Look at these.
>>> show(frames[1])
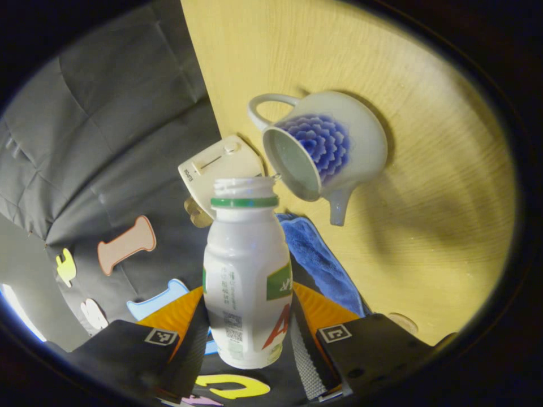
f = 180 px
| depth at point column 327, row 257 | 35.2cm |
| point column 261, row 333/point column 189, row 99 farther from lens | point column 189, row 99 |
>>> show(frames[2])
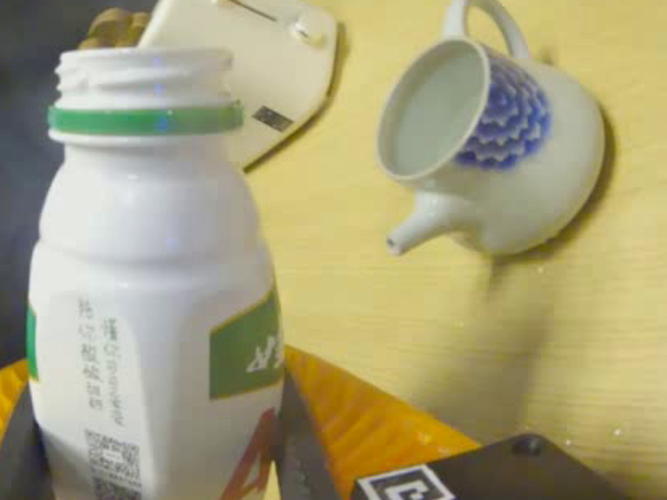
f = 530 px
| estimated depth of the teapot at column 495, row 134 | 15.2cm |
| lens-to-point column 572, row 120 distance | 16.2cm |
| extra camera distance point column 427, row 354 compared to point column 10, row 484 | 16.1cm |
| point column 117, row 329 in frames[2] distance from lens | 8.4cm |
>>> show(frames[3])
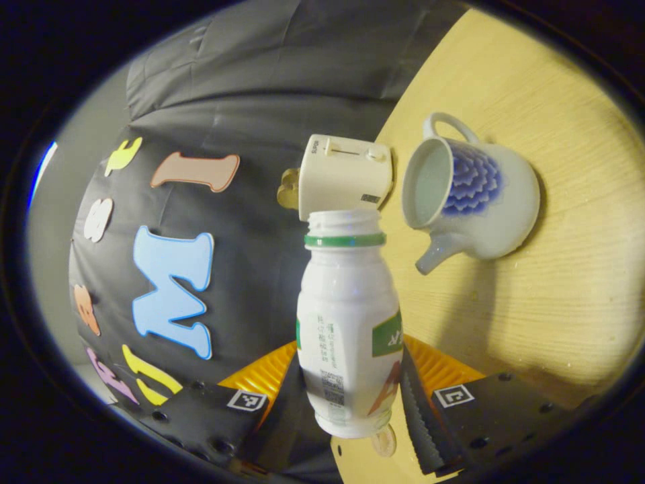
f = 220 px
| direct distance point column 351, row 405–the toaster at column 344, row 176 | 31.9cm |
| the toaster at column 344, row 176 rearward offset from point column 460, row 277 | 14.7cm |
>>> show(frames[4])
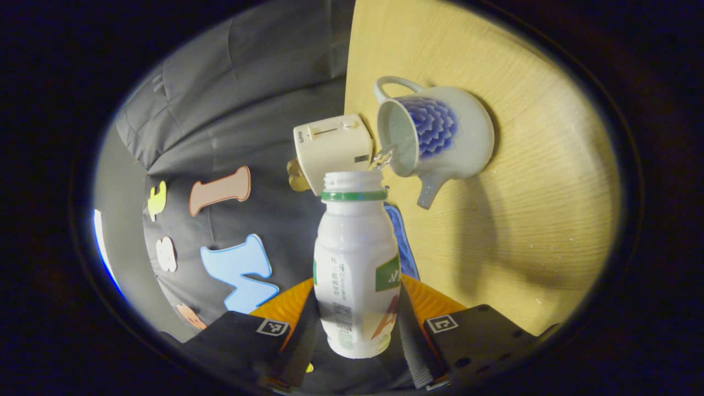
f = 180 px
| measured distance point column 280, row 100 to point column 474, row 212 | 71.2cm |
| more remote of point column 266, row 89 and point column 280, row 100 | point column 280, row 100 |
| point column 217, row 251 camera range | 47.4cm |
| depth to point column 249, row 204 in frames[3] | 55.6cm |
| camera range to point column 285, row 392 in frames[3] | 7.4cm |
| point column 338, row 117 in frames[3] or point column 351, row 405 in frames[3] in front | point column 351, row 405 in frames[3] |
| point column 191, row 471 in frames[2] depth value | 10.0cm |
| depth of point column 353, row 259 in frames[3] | 8.8cm |
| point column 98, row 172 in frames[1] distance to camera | 47.8cm |
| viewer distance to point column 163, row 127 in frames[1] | 52.3cm |
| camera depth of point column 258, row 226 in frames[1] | 9.0cm |
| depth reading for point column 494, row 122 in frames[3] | 11.2cm |
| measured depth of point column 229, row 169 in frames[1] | 32.9cm |
